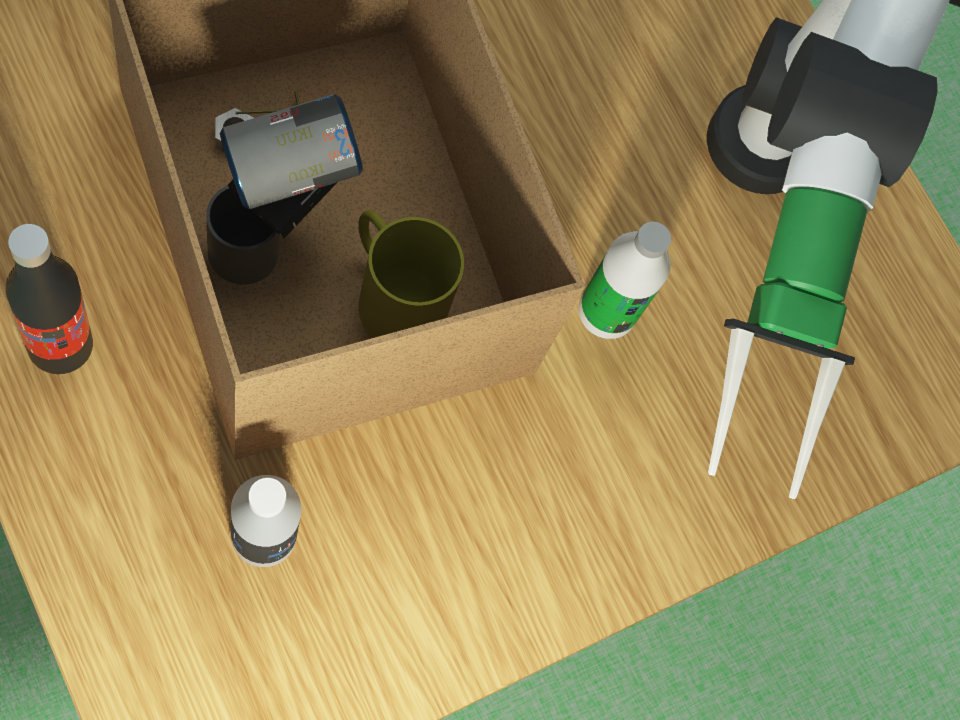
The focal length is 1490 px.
The camera sees the spot at pixel (x=296, y=233) at a depth of 4.8 feet.
The camera sees the can seen at (x=291, y=151) at a depth of 4.2 feet.
The camera sees the spot at pixel (x=652, y=651) at a depth of 7.0 feet.
